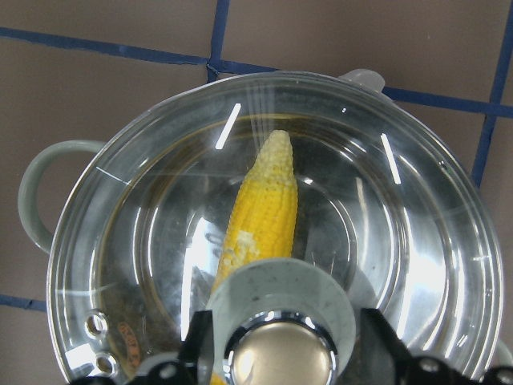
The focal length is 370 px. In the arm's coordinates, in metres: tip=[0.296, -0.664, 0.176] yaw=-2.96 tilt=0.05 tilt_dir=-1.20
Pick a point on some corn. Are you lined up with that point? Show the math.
Corn: at (262, 220)
Where the gripper would land: (285, 326)
Gap right in the picture ≈ -0.010 m
Gap up in the picture ≈ 0.035 m
Picture right, in the arm's axes = (cos(yaw), sin(yaw)) = (cos(-2.96), sin(-2.96)) = (-0.984, -0.181)
Picture up, in the arm's axes = (-sin(yaw), cos(yaw)) = (0.181, -0.984)
Move = gap right * picture right + gap up * picture up = -0.010 * (-0.984, -0.181) + 0.035 * (0.181, -0.984) = (0.016, -0.033) m
New position = tip + move = (0.296, -0.664) + (0.016, -0.033) = (0.312, -0.697) m
Length of the move = sqrt(0.016^2 + (-0.033)^2) = 0.037 m
Lined up (within 0.02 m)? 0.037 >= 0.02, so no
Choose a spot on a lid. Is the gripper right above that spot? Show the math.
Lid: at (393, 220)
Where the gripper would land: (285, 326)
Gap right in the picture ≈ 0.081 m
Gap up in the picture ≈ 0.030 m
Picture right, in the arm's axes = (cos(yaw), sin(yaw)) = (cos(-2.96), sin(-2.96)) = (-0.984, -0.181)
Picture up, in the arm's axes = (-sin(yaw), cos(yaw)) = (0.181, -0.984)
Move = gap right * picture right + gap up * picture up = 0.081 * (-0.984, -0.181) + 0.030 * (0.181, -0.984) = (-0.074, -0.044) m
New position = tip + move = (0.296, -0.664) + (-0.074, -0.044) = (0.222, -0.708) m
Length of the move = sqrt((-0.074)^2 + (-0.044)^2) = 0.086 m
Lined up (within 0.02 m)? 0.086 >= 0.02, so no
